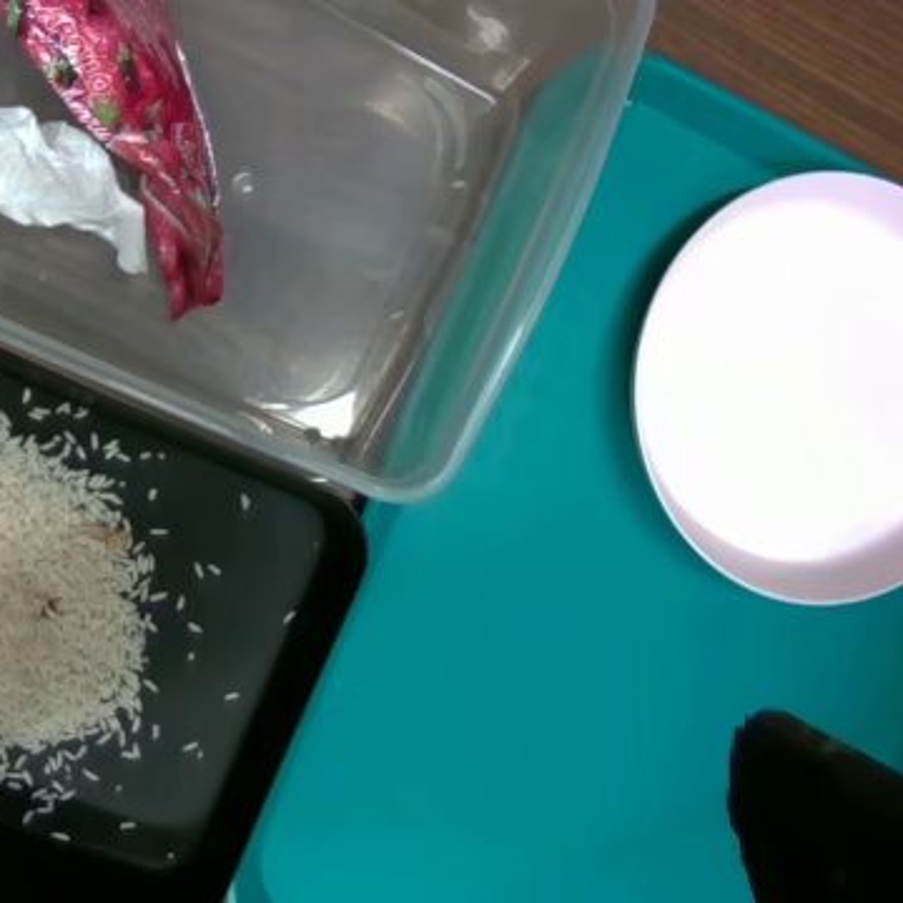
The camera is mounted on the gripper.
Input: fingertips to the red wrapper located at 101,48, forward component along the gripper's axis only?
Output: 24.4 cm
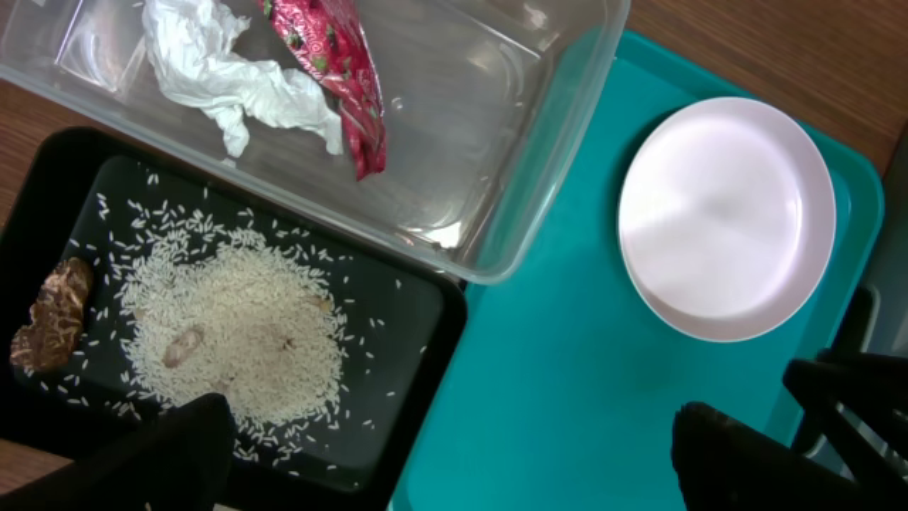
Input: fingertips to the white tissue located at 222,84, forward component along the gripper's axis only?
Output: 21.6 cm
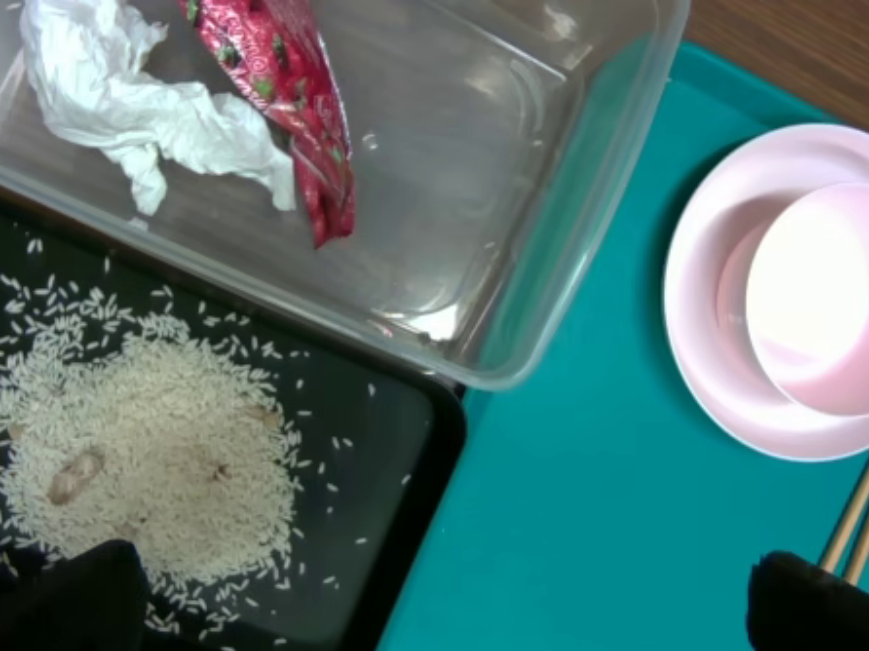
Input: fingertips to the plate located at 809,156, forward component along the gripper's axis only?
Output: 29.3 cm
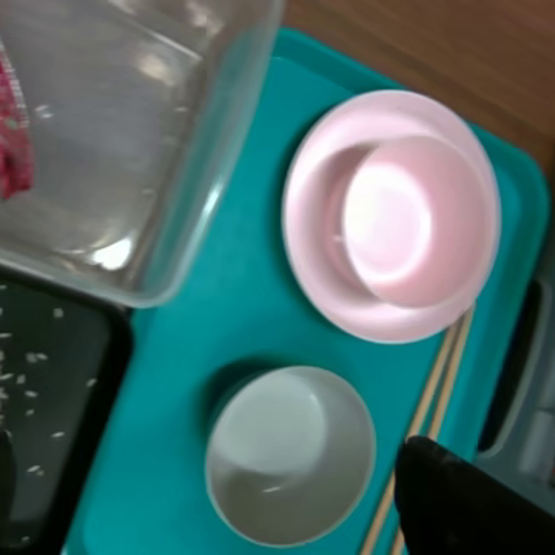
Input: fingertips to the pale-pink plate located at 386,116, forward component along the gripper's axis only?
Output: 31.6 cm
